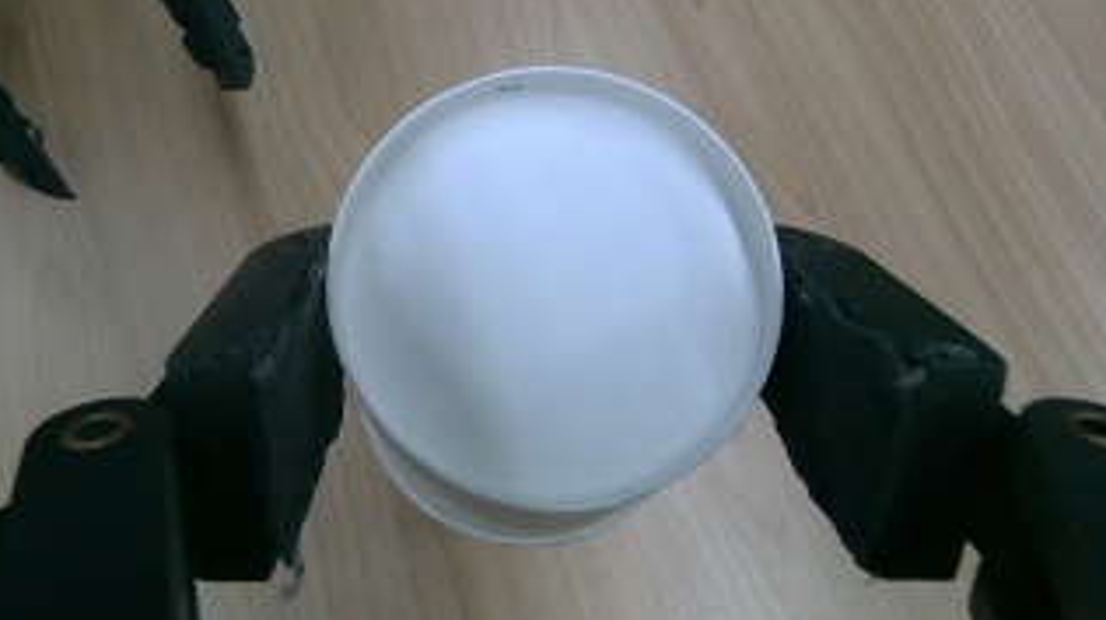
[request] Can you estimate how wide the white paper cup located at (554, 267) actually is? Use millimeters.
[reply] 50 millimeters
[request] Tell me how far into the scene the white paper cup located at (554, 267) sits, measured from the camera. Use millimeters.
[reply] 86 millimeters
